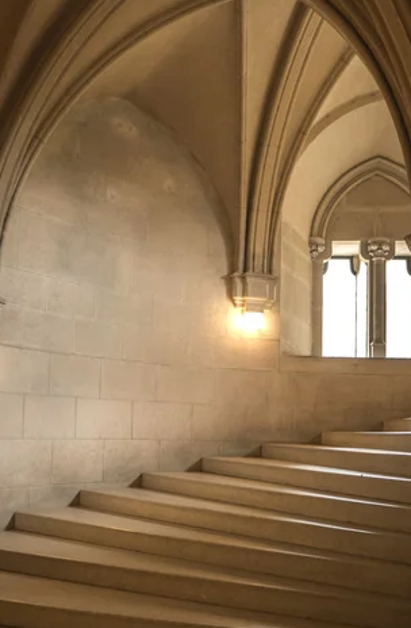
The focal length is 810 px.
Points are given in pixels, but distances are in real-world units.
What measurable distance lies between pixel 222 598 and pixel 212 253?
375cm

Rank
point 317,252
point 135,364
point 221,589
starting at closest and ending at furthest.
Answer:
1. point 221,589
2. point 135,364
3. point 317,252

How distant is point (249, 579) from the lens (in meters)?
4.65

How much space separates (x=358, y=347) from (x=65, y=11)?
5.85m

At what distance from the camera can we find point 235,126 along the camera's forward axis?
7.29 meters

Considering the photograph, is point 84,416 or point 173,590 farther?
point 84,416

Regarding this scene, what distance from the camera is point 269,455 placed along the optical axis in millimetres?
7142

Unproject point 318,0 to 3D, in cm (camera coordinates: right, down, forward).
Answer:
(63, -174, 454)

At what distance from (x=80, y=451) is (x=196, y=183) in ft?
8.90

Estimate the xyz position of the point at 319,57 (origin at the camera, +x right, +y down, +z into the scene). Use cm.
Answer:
(97, -218, 696)

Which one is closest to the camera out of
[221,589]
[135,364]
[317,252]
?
[221,589]

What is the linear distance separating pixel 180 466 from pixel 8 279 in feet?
7.46

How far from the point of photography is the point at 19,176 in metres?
6.27

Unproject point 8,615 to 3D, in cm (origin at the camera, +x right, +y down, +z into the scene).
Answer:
(-113, 172, 460)

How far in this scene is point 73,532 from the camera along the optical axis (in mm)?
5729

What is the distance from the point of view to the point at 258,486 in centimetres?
588

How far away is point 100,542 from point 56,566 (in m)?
0.46

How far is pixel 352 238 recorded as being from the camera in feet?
30.6

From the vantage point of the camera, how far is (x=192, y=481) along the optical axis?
6281 millimetres

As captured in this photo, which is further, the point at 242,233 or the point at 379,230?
the point at 379,230

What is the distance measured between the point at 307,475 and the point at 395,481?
0.82 meters

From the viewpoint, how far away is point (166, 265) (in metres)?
7.46

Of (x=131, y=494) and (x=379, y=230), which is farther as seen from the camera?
(x=379, y=230)
